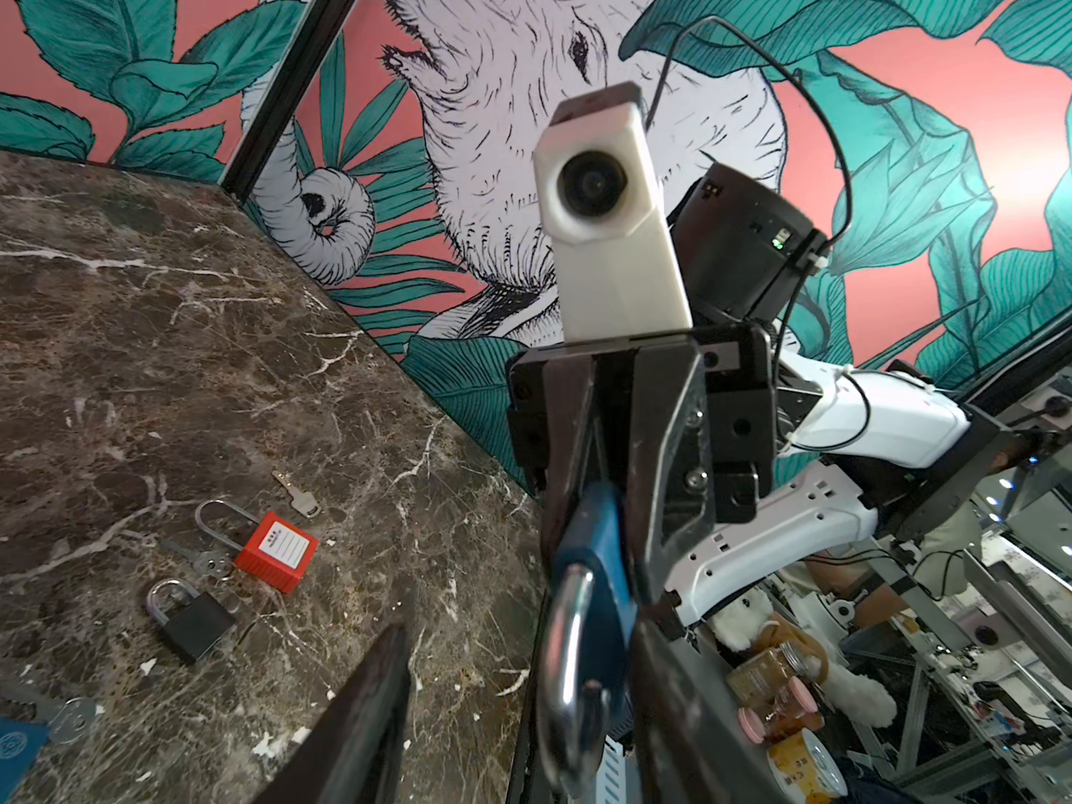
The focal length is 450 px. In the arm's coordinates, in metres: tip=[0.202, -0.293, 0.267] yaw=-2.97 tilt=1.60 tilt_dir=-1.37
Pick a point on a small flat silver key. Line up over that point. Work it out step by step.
Small flat silver key: at (298, 496)
Spot straight below the gripper: (510, 648)
Offset right in the picture ~ -0.043 m
Offset up in the picture ~ 0.268 m
Picture right, in the arm's axes = (cos(yaw), sin(yaw)) = (cos(-2.97), sin(-2.97)) = (-0.985, -0.171)
Picture up, in the arm's axes = (-sin(yaw), cos(yaw)) = (0.171, -0.985)
Move = offset right * picture right + offset up * picture up = -0.043 * (-0.985, -0.171) + 0.268 * (0.171, -0.985) = (0.088, -0.257) m
Target = tip + move = (0.202, -0.293) + (0.088, -0.257) = (0.290, -0.550) m
Length of the move = sqrt(0.088**2 + (-0.257)**2) = 0.272 m
Lined up before the move (within 0.02 m)? 0.272 >= 0.02, so no
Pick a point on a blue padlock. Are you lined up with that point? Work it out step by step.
Blue padlock: at (595, 557)
Spot straight below the gripper: (510, 648)
Offset right in the picture ~ 0.003 m
Offset up in the picture ~ 0.007 m
Picture right, in the arm's axes = (cos(yaw), sin(yaw)) = (cos(-2.97), sin(-2.97)) = (-0.985, -0.171)
Picture up, in the arm's axes = (-sin(yaw), cos(yaw)) = (0.171, -0.985)
Move = offset right * picture right + offset up * picture up = 0.003 * (-0.985, -0.171) + 0.007 * (0.171, -0.985) = (-0.002, -0.007) m
Target = tip + move = (0.202, -0.293) + (-0.002, -0.007) = (0.200, -0.300) m
Length of the move = sqrt((-0.002)**2 + (-0.007)**2) = 0.007 m
Lined up (within 0.02 m)? 0.007 < 0.02, so yes
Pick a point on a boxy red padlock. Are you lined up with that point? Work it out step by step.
Boxy red padlock: at (275, 553)
Spot straight below the gripper: (510, 648)
Offset right in the picture ~ -0.036 m
Offset up in the picture ~ 0.193 m
Picture right, in the arm's axes = (cos(yaw), sin(yaw)) = (cos(-2.97), sin(-2.97)) = (-0.985, -0.171)
Picture up, in the arm's axes = (-sin(yaw), cos(yaw)) = (0.171, -0.985)
Move = offset right * picture right + offset up * picture up = -0.036 * (-0.985, -0.171) + 0.193 * (0.171, -0.985) = (0.068, -0.184) m
Target = tip + move = (0.202, -0.293) + (0.068, -0.184) = (0.270, -0.477) m
Length of the move = sqrt(0.068**2 + (-0.184)**2) = 0.196 m
Lined up (within 0.02 m)? 0.196 >= 0.02, so no
